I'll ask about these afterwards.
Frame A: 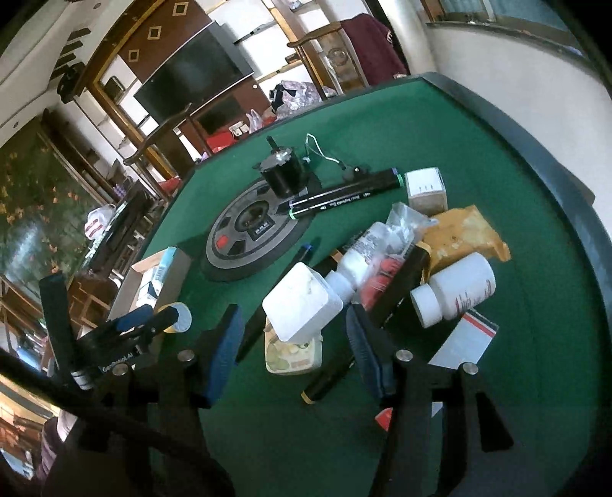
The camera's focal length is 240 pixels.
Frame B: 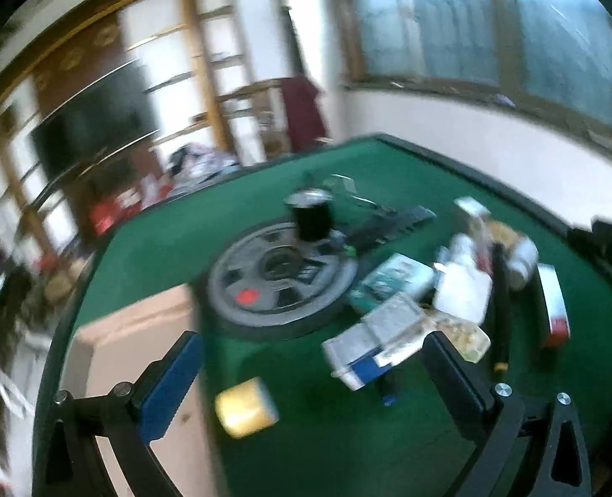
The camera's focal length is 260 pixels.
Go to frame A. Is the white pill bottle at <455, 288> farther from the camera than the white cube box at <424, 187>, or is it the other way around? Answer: The white cube box.
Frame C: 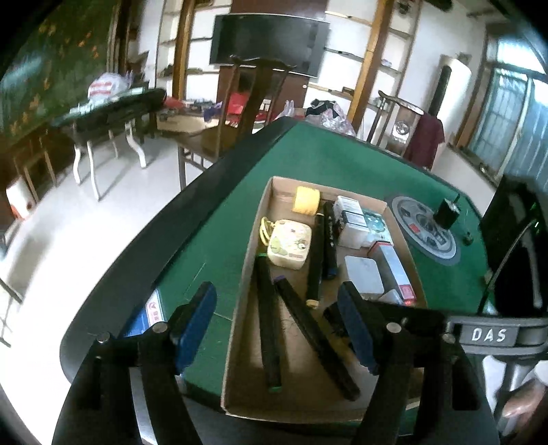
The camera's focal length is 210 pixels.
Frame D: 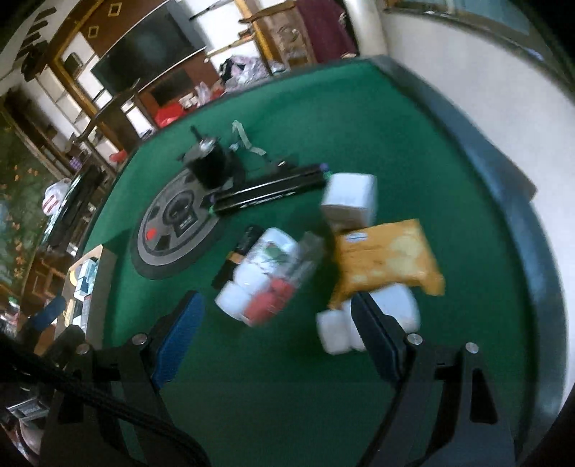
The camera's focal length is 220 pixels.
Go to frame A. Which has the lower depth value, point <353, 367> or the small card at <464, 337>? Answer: The small card at <464, 337>.
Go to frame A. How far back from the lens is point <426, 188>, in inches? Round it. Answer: Approximately 7 in.
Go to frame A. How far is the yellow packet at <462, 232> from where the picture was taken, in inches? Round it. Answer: Approximately 6 in.
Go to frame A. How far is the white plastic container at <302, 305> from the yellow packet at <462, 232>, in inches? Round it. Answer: Approximately 5 in.
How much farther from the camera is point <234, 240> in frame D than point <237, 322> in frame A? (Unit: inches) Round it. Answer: 5 in.
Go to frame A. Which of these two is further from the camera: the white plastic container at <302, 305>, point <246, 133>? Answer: Point <246, 133>.
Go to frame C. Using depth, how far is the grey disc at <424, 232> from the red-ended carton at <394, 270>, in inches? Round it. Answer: Approximately 8 in.
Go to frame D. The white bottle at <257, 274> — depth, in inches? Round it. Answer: Approximately 6 in.
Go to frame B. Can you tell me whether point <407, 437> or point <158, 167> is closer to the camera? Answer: Point <407, 437>.
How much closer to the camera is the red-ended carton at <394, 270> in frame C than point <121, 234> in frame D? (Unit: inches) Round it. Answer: 5 in.
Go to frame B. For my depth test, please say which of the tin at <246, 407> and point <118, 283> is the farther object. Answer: Point <118, 283>.
